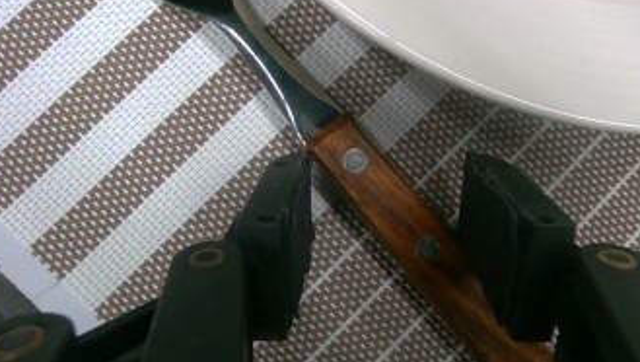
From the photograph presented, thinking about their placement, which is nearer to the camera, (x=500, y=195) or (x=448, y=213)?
(x=500, y=195)

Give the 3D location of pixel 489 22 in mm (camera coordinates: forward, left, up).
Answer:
(80, -33, 31)

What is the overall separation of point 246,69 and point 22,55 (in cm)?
5.7

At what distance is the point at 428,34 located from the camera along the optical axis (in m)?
0.08

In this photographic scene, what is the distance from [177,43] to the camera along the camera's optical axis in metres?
0.11

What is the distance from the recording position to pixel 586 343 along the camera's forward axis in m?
0.06

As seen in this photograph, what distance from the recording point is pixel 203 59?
4.44 inches

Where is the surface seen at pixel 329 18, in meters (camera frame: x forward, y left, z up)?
(0.112, -0.003, 0.043)

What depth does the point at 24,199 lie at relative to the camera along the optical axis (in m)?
0.11

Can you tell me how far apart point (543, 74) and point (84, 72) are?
0.359 feet

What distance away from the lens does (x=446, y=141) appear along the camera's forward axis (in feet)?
0.36

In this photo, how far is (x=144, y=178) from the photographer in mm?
113

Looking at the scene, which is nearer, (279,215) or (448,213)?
(279,215)

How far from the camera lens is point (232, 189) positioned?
0.11 m

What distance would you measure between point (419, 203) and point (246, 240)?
0.04 metres

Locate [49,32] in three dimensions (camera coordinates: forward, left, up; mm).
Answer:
(113, 69, 38)

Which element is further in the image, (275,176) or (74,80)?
(74,80)

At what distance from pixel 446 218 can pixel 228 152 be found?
0.06 m

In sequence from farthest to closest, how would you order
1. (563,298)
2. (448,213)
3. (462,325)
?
(448,213)
(462,325)
(563,298)

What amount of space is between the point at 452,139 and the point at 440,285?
41 mm

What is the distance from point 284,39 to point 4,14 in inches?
2.81

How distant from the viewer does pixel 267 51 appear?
109mm

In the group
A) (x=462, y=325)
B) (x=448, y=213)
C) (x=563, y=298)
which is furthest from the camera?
(x=448, y=213)
